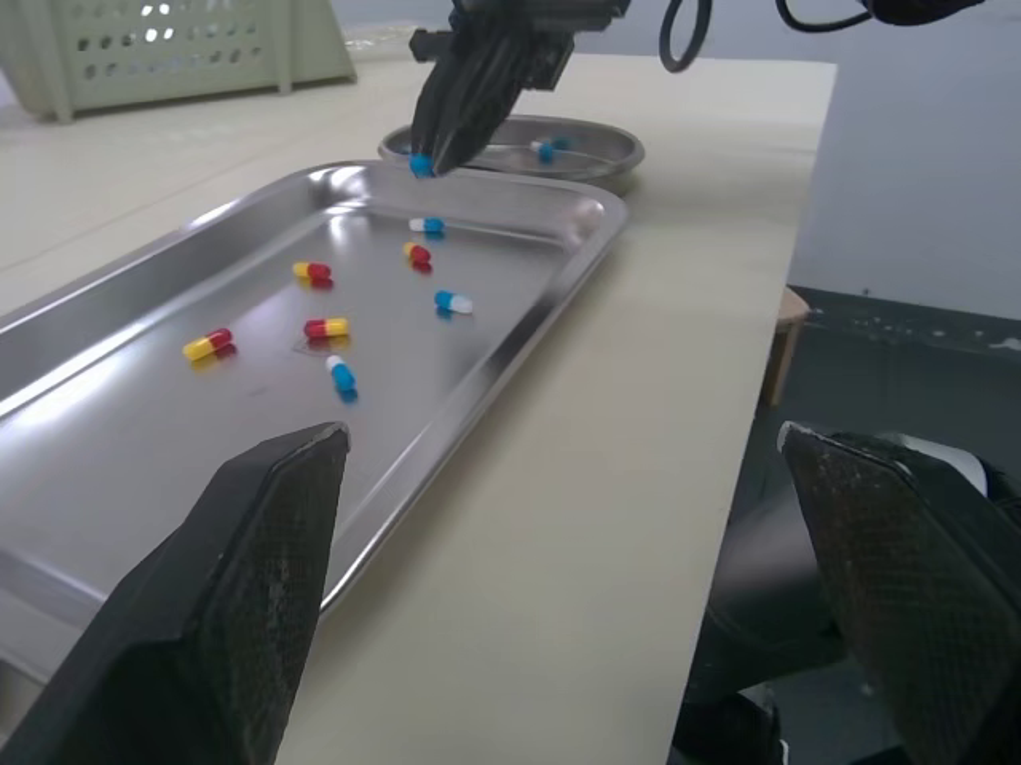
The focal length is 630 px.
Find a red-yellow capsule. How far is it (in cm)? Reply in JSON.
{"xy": [217, 338], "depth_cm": 26.7}
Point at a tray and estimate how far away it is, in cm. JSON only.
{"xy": [118, 431], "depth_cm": 23.0}
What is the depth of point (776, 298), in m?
0.29
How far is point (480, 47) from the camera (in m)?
0.26
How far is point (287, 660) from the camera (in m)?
0.07
